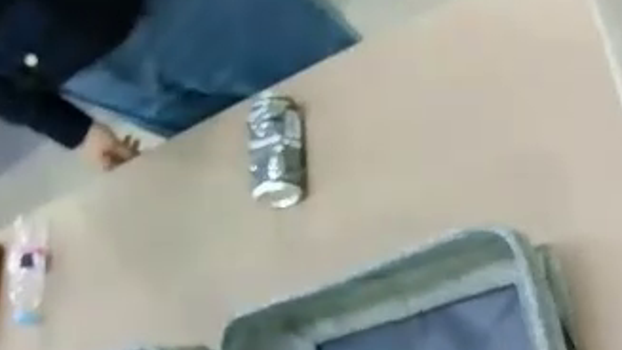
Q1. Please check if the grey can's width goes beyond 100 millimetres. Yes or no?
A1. No.

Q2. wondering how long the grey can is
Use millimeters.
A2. 121

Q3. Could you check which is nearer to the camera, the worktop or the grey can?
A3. worktop

